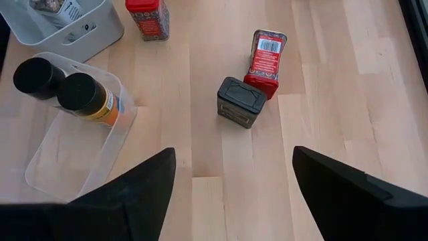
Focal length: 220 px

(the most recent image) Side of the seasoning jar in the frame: left.
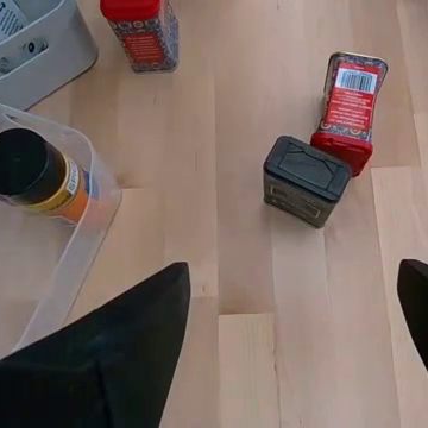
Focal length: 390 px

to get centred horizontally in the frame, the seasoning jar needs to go right.
